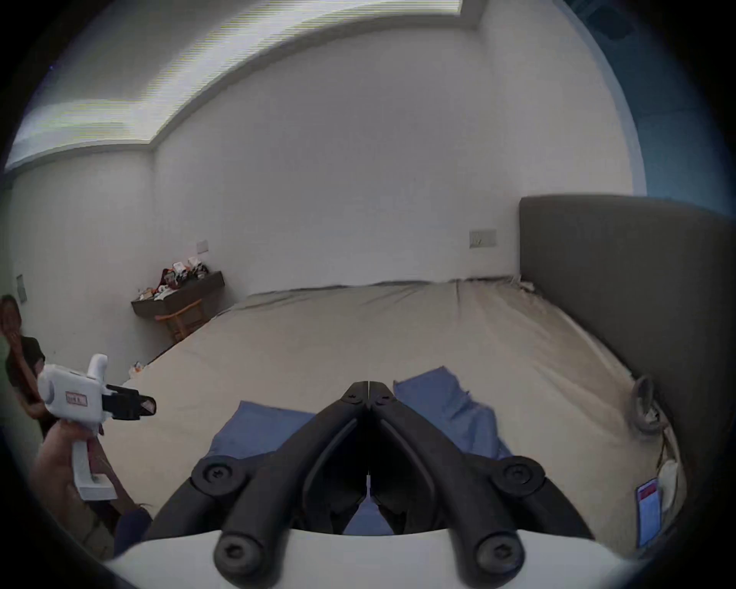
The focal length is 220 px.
Input: What depth does the camera see the spot at 340,359 at? No need to be exact.
Output: Approximately 27in
Input: Give me the depth of the spot at 229,286. No need to be exact.
Output: Approximately 64in
Input: The spot at 280,182 or the spot at 271,288: which one is nearer the camera?
Output: The spot at 280,182
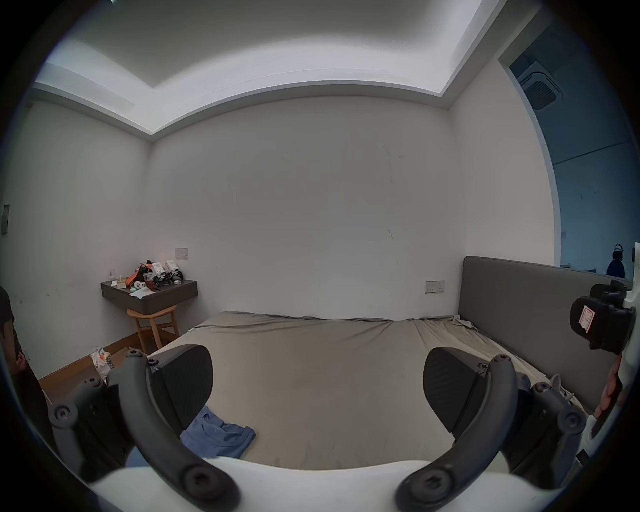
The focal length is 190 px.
Input: What depth does the camera see the spot at 206,329 at? No need to be exact.
Output: Approximately 42in
Input: Give me the depth of the spot at 431,126. No need to be exact.
Output: Approximately 47in
Input: The spot at 412,381 or the spot at 209,162: which one is nearer the camera?
Output: The spot at 412,381
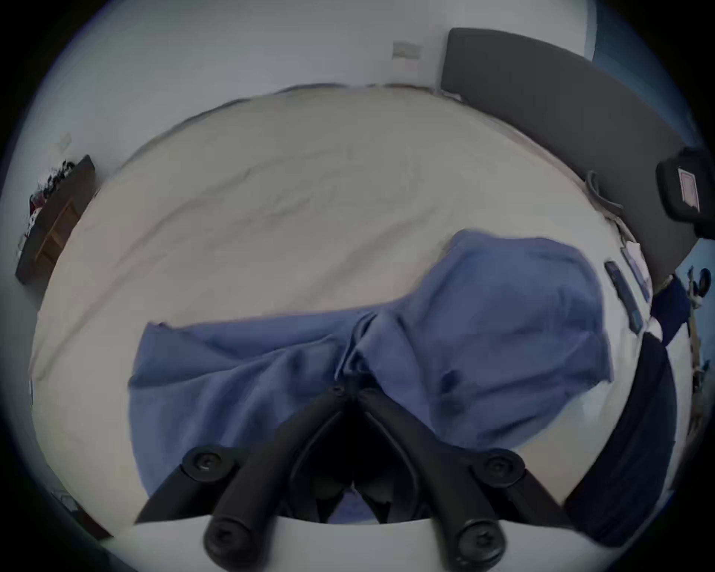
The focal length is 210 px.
Input: What depth does the camera see the spot at 339,235 at? No need to be exact.
Output: Approximately 7in
Input: Give me the depth of the spot at 319,247. No need to be exact.
Output: Approximately 7in
Input: The spot at 189,183 or the spot at 449,234: which one is nearer the camera?
Output: The spot at 449,234
